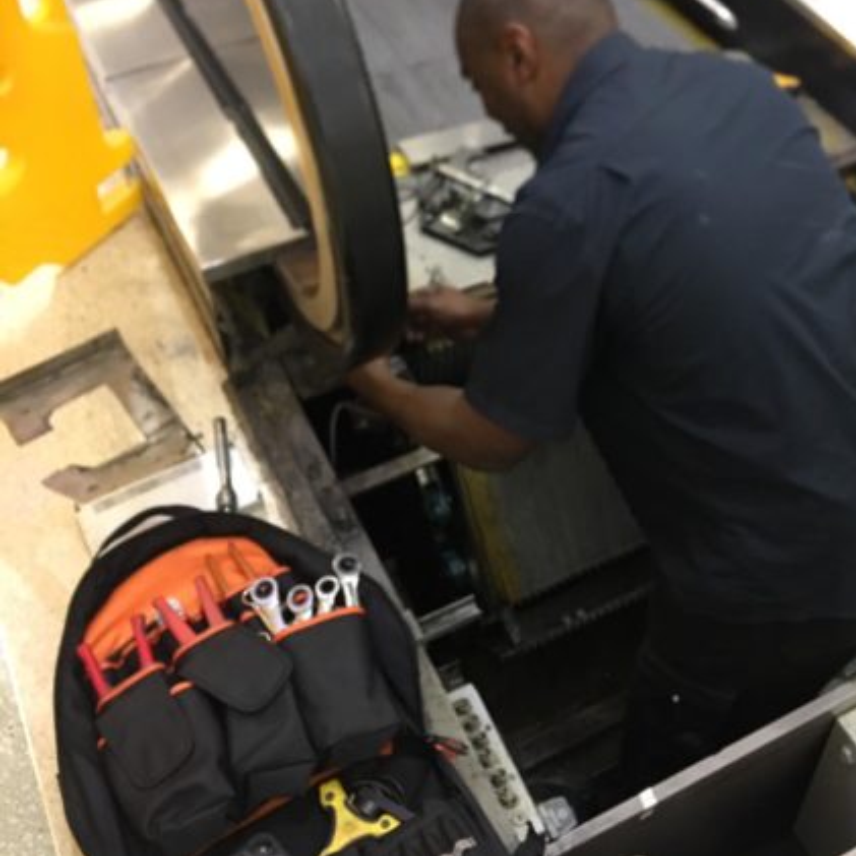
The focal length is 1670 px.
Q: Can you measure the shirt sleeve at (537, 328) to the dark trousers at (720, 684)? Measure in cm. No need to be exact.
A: approximately 70 cm
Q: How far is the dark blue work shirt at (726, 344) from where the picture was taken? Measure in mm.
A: approximately 1914 mm
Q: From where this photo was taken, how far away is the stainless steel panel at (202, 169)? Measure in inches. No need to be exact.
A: approximately 88 in
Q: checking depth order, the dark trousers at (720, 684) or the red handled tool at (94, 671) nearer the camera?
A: the red handled tool
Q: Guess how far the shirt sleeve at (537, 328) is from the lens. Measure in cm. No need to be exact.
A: approximately 192 cm
